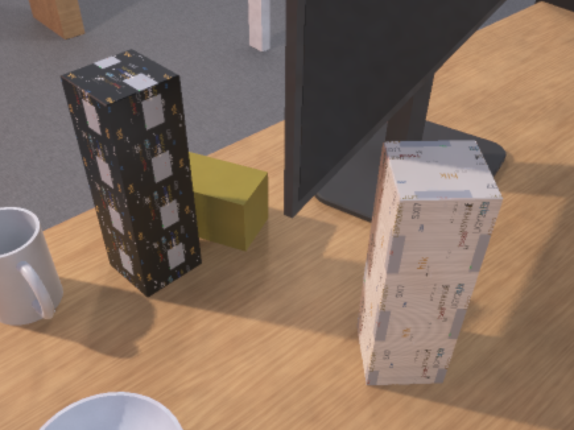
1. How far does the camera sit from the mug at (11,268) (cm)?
Approximately 52.0 cm.
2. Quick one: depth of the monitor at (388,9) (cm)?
Approximately 49.1 cm.
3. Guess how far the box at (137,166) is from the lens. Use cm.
Approximately 50.5 cm.
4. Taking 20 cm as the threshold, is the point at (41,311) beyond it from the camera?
Yes.
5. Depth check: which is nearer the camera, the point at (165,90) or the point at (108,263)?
The point at (165,90).
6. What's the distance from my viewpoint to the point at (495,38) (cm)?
Approximately 104.2 cm.
